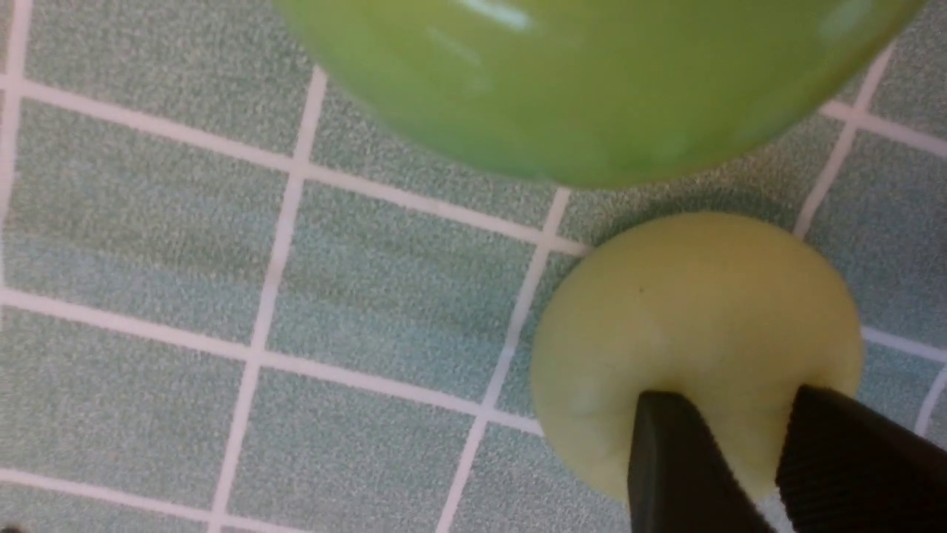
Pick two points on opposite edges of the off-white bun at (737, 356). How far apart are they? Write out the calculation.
True size ≈ 5.8 cm
Edge pixels: (532, 357), (862, 356)
Size in the image = √((862 − 532)² + (357 − 356)²) = 330 px
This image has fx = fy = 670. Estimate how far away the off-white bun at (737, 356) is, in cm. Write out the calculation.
Distance = focal length × true size / size in the image = 670 × 5.8 / 330 = 11.8 cm
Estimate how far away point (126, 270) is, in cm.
12.6
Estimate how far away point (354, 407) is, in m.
0.138
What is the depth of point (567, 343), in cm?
11.9
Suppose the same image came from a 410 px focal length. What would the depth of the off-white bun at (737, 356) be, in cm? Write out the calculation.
Distance = focal length × true size / size in the image = 410 × 5.8 / 330 = 7.2 cm
